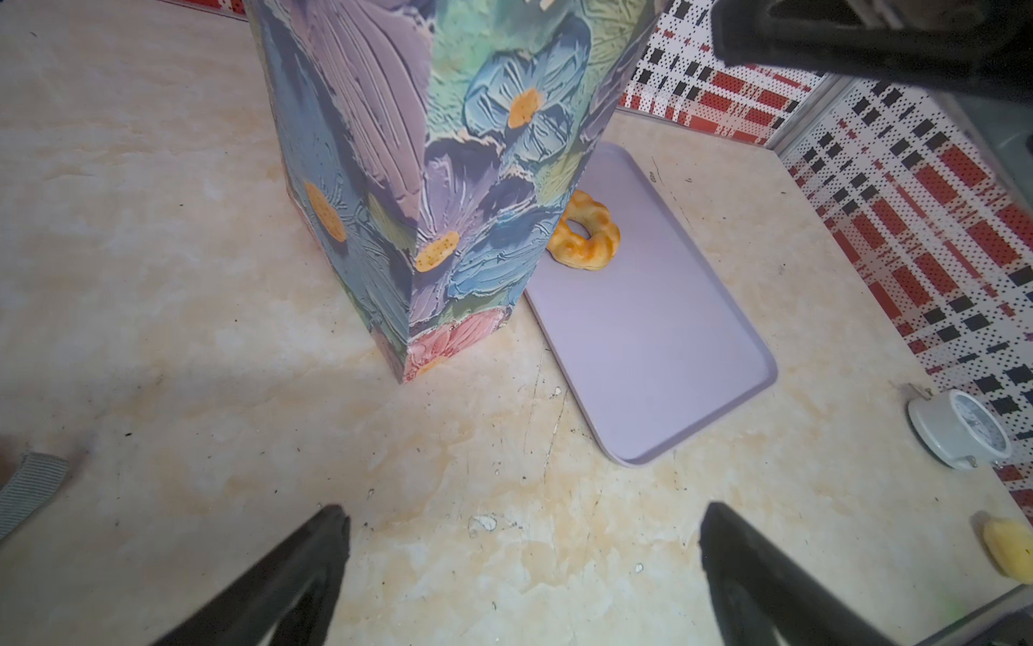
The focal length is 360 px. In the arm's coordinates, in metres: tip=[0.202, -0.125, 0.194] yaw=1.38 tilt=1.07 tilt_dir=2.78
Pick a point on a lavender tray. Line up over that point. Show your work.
Lavender tray: at (659, 346)
Where the gripper would land: (439, 557)
Error right in the image ≈ 0.214 m
Error up in the image ≈ 0.181 m
Image right, in the arm's axes = (cos(yaw), sin(yaw)) = (cos(1.38), sin(1.38)) = (0.190, 0.982)
Image up, in the arm's axes = (-sin(yaw), cos(yaw)) = (-0.982, 0.190)
Move = error right * image right + error up * image up = 0.214 * (0.190, 0.982) + 0.181 * (-0.982, 0.190) = (-0.137, 0.245) m
New position = tip + move = (0.202, -0.125) + (-0.137, 0.245) = (0.065, 0.120) m
Distance to move = sqrt((-0.137)^2 + 0.245^2) = 0.281 m
Already lined up (within 0.02 m)? 0.281 >= 0.02, so no
